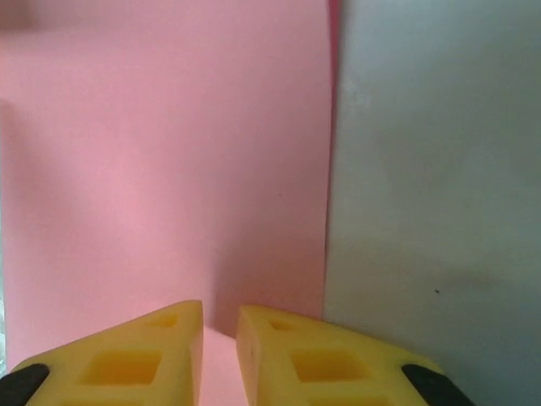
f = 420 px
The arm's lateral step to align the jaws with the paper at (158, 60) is 0.013 metres to the left.
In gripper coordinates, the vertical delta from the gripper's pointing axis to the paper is 0.054 metres up.
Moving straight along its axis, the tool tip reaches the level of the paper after 0.011 metres.
